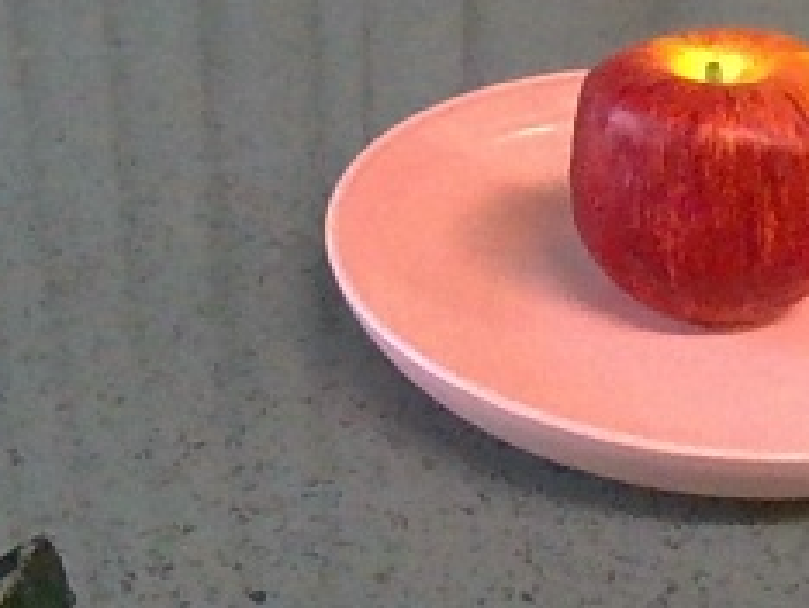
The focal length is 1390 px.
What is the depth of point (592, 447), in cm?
27.4
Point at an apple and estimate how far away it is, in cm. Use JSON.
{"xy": [717, 136], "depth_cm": 30.9}
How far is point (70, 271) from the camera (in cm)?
37.6
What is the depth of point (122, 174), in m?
0.428
